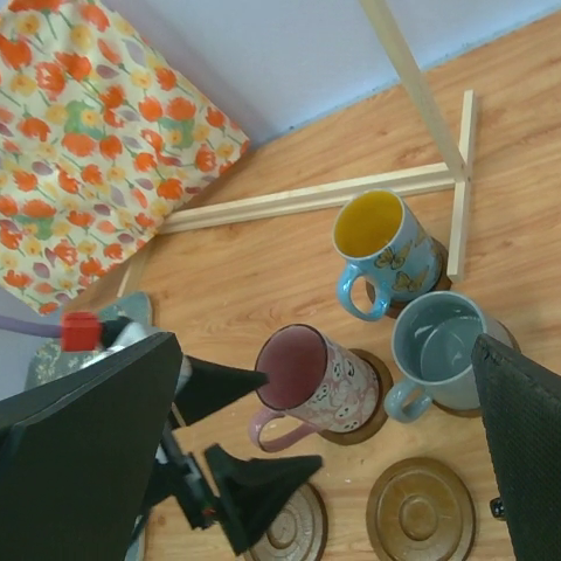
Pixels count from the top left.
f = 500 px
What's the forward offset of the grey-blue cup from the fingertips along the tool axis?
Approx. 23cm

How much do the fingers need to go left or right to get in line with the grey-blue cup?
11cm to the right

